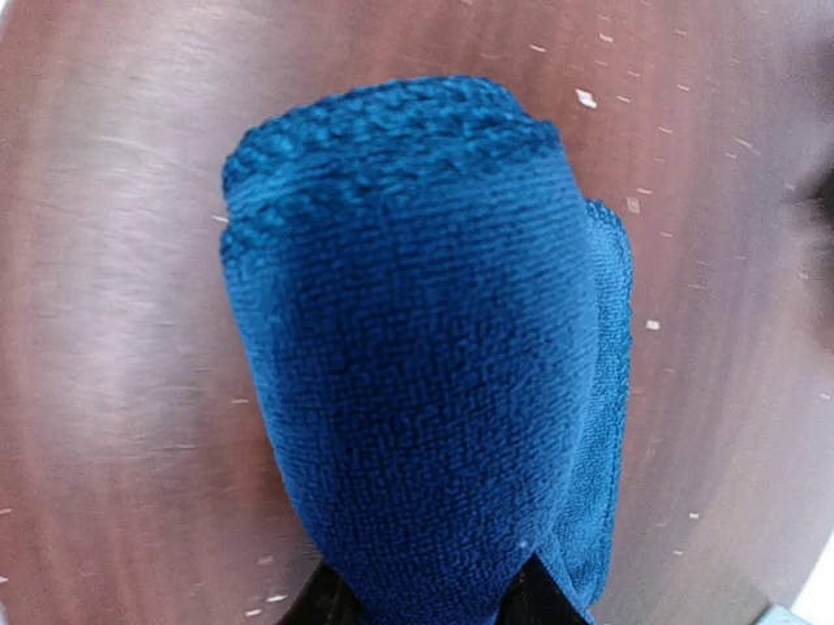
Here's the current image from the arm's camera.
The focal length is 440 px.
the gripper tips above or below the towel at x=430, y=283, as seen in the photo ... below
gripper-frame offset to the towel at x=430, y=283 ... 0.1 centimetres left; 6.7 centimetres up; 0.9 centimetres back
